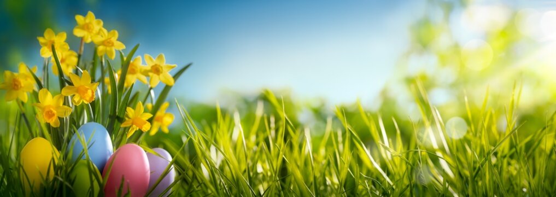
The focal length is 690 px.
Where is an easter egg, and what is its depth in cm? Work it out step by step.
Pixel: (37, 162)
Edge pixels: (29, 190), (44, 138)
Size in pixels = √((44 - 29)² + (190 - 138)²) = 54 px
Real size ≈ 5.4 cm
Depth = focal length × real size / size in pixels = 690 × 5.4 / 54 = 69.0 cm
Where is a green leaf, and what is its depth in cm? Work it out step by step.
Pixel: (112, 99)
Edge pixels: (109, 61), (111, 132)
Size in pixels = √((111 - 109)² + (132 - 61)²) = 71 px
Real size ≈ 7.6 cm
Depth = focal length × real size / size in pixels = 690 × 7.6 / 71 = 73.9 cm
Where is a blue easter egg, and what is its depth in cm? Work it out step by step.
Pixel: (93, 144)
Edge pixels: (77, 129), (107, 160)
Size in pixels = √((107 - 77)² + (160 - 129)²) = 43 px
Real size ≈ 4.4 cm
Depth = focal length × real size / size in pixels = 690 × 4.4 / 43 = 70.6 cm
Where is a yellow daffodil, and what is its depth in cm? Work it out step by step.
Pixel: (51, 108)
Edge pixels: (39, 91), (59, 126)
Size in pixels = √((59 - 39)² + (126 - 91)²) = 40 px
Real size ≈ 4.1 cm
Depth = focal length × real size / size in pixels = 690 × 4.1 / 40 = 70.7 cm
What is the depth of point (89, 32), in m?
0.769
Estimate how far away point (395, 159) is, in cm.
78.1
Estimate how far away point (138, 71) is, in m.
0.776
